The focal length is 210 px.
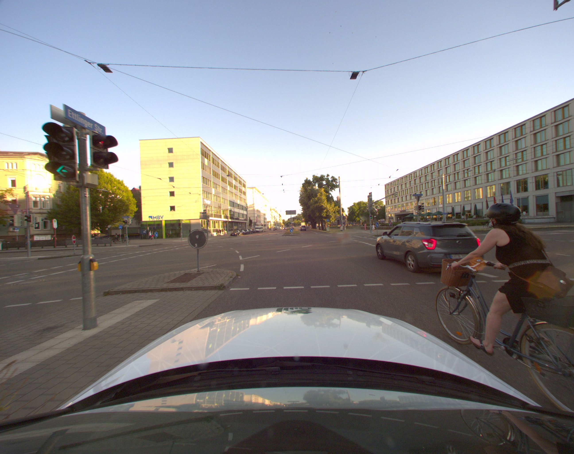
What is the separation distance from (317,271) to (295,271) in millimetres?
837

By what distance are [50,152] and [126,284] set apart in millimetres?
4228

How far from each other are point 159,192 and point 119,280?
161ft

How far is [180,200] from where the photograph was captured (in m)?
49.0

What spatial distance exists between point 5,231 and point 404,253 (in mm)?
63879

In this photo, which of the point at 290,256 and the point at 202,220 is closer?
the point at 290,256

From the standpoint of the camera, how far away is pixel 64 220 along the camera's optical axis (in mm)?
38377

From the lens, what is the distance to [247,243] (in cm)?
2096

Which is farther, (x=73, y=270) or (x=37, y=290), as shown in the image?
(x=73, y=270)

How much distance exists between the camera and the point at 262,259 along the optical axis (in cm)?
1041

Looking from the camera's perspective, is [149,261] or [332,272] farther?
[149,261]

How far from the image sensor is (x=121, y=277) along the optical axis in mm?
7861

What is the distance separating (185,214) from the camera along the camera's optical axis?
49.1m

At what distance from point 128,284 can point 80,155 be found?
4042 mm

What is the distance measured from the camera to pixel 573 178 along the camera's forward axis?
1592 inches

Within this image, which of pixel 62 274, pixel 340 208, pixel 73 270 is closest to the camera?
pixel 62 274

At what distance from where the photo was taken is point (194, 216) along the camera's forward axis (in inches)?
1921

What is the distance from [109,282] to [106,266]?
16.1 ft

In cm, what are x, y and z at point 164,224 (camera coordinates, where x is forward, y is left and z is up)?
(4462, 2632, 31)

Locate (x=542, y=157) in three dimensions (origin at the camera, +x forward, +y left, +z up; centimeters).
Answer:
(4521, -5299, 1406)

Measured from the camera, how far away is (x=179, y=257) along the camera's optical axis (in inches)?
499

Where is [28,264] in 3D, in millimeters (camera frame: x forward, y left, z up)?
(12810, 15640, -2300)

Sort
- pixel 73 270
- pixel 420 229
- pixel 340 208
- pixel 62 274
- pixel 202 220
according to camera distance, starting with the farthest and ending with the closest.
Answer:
pixel 202 220
pixel 340 208
pixel 73 270
pixel 62 274
pixel 420 229
